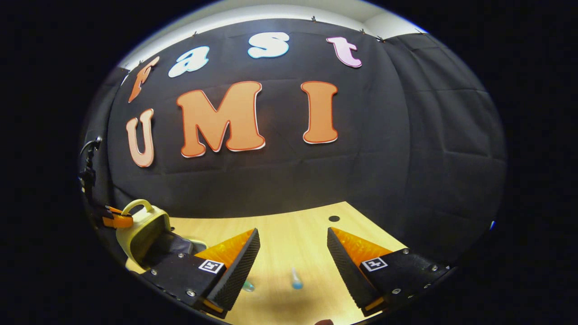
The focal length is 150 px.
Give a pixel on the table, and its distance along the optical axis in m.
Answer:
(293, 230), 0.559 m

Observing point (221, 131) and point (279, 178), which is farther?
point (279, 178)

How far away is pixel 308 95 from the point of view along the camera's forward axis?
532mm

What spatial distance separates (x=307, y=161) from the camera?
24.83 inches

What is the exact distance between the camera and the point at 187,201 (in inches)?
22.81

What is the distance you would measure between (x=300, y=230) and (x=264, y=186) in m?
0.270

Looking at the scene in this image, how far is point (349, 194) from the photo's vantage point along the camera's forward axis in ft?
2.459

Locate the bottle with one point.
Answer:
(247, 286)

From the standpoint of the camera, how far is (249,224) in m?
0.625

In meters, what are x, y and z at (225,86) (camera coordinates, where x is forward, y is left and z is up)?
(0.453, 0.254, 0.359)

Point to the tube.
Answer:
(296, 279)

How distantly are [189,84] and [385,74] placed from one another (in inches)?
38.38

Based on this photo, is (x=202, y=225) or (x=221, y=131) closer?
(x=221, y=131)

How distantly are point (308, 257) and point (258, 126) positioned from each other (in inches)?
22.61

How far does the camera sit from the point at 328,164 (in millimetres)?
656

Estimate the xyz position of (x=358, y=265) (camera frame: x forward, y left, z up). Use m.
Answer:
(0.069, -0.048, -0.077)

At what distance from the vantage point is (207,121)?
0.482m

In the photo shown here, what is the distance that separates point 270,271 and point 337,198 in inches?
21.51

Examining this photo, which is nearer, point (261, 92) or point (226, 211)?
point (261, 92)

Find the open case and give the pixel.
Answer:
(142, 230)

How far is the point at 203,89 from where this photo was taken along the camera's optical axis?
0.434 metres
